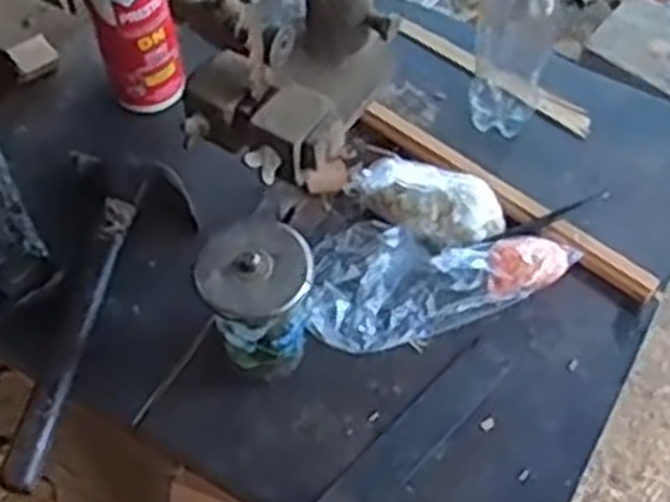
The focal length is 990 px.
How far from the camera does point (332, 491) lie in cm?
70.3

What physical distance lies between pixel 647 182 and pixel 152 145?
0.427 metres

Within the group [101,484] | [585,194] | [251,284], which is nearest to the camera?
[251,284]

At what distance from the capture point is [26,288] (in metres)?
0.791

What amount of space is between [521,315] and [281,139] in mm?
243

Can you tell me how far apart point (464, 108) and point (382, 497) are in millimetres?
359

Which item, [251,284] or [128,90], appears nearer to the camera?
[251,284]

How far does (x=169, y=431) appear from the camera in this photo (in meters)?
0.731

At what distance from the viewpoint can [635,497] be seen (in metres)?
1.620

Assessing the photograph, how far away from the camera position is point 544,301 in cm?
77.6

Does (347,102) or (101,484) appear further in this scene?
(101,484)

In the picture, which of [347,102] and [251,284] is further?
[347,102]

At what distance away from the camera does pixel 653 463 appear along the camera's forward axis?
1.649m

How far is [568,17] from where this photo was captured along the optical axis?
2.199 m

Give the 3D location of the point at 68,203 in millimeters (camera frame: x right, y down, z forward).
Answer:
(-219, -39, 820)

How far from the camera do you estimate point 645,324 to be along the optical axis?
77.1 centimetres

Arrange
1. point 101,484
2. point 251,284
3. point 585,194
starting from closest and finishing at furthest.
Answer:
point 251,284 → point 585,194 → point 101,484

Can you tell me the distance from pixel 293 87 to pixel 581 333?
29.3 centimetres

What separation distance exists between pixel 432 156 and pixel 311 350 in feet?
0.678

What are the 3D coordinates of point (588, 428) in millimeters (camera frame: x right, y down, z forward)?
(188, 132, 729)

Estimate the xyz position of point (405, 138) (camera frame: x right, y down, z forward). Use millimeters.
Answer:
(61, -99, 860)

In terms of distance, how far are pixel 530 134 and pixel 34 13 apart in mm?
564

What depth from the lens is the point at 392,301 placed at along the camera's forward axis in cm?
77.6
